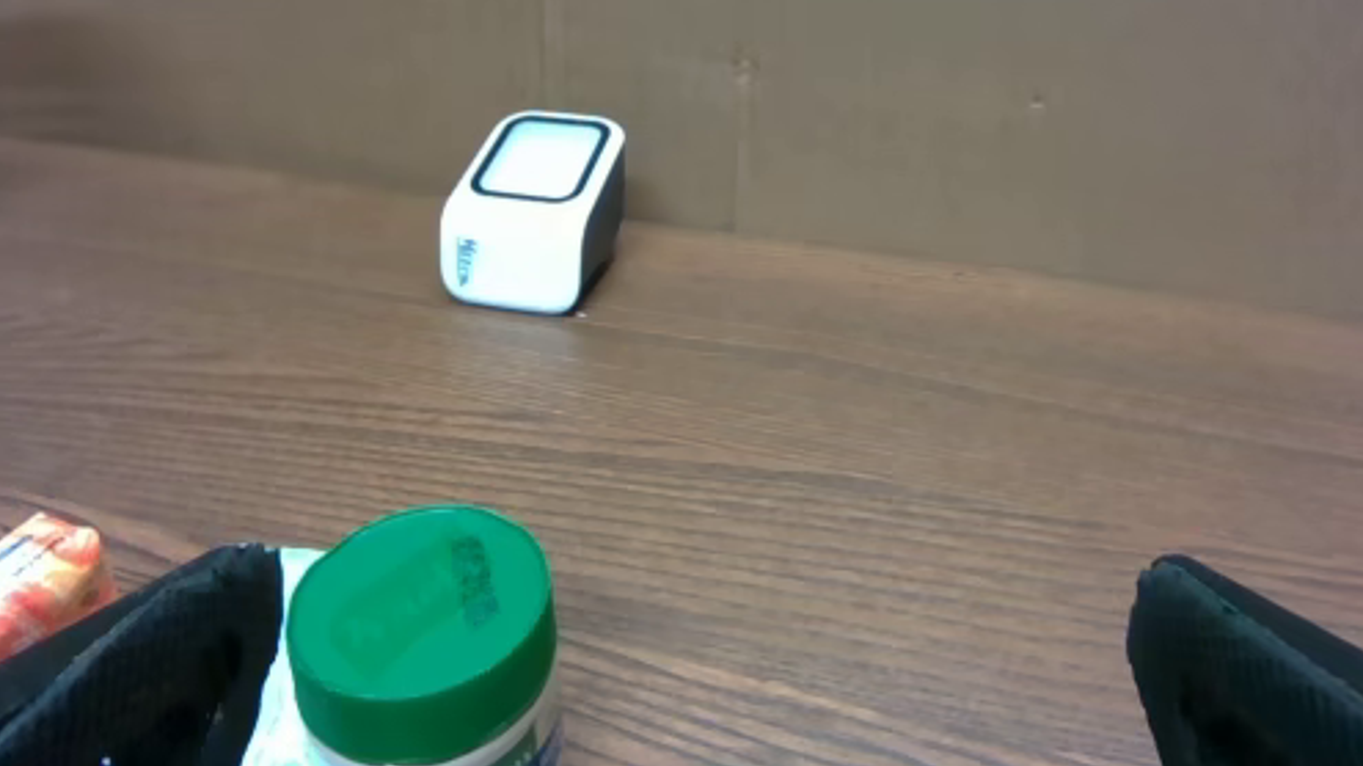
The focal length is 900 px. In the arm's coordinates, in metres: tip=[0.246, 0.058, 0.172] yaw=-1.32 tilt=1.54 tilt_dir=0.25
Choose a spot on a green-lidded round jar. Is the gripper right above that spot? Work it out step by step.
Green-lidded round jar: at (419, 613)
Spot straight below the gripper: below the picture
Error right in the picture ≈ -0.070 m
Error up in the picture ≈ 0.092 m
Picture right, in the arm's axes = (cos(yaw), sin(yaw)) = (cos(-1.32), sin(-1.32)) = (0.248, -0.969)
Picture up, in the arm's axes = (-sin(yaw), cos(yaw)) = (0.969, 0.248)
Move = error right × picture right + error up × picture up = -0.070 × (0.248, -0.969) + 0.092 × (0.969, 0.248) = (0.072, 0.091) m
Target = tip + move = (0.246, 0.058) + (0.072, 0.091) = (0.318, 0.149) m
Distance to move = √(0.072² + 0.091²) = 0.116 m
Lined up (within 0.02 m)? 0.116 ≥ 0.02, so no
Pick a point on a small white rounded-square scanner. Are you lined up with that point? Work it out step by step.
Small white rounded-square scanner: at (535, 205)
Spot straight below the gripper: below the picture
Error right in the picture ≈ -0.103 m
Error up in the picture ≈ 0.418 m
Picture right, in the arm's axes = (cos(yaw), sin(yaw)) = (cos(-1.32), sin(-1.32)) = (0.248, -0.969)
Picture up, in the arm's axes = (-sin(yaw), cos(yaw)) = (0.969, 0.248)
Move = error right × picture right + error up × picture up = -0.103 × (0.248, -0.969) + 0.418 × (0.969, 0.248) = (0.379, 0.203) m
Target = tip + move = (0.246, 0.058) + (0.379, 0.203) = (0.625, 0.261) m
Distance to move = √(0.379² + 0.203²) = 0.430 m
Lined up (within 0.02 m)? 0.430 ≥ 0.02, so no
